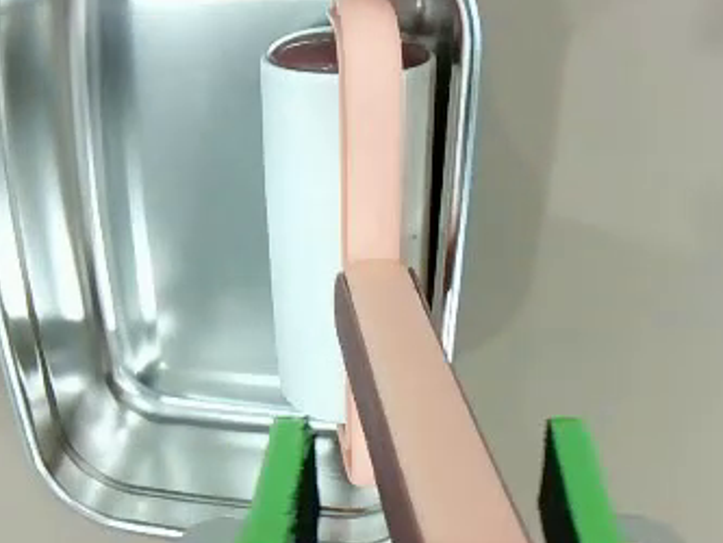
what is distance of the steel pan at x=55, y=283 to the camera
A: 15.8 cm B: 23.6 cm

B

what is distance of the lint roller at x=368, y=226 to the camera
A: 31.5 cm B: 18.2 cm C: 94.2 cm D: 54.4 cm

B

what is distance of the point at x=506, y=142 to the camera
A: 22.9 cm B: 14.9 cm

A

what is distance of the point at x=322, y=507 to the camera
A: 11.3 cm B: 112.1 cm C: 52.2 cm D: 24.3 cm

D

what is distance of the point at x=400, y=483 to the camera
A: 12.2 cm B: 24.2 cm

A

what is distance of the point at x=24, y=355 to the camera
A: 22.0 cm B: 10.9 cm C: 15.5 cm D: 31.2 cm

A

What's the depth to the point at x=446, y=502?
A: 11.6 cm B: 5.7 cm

A

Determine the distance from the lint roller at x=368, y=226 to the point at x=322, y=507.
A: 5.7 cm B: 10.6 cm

B

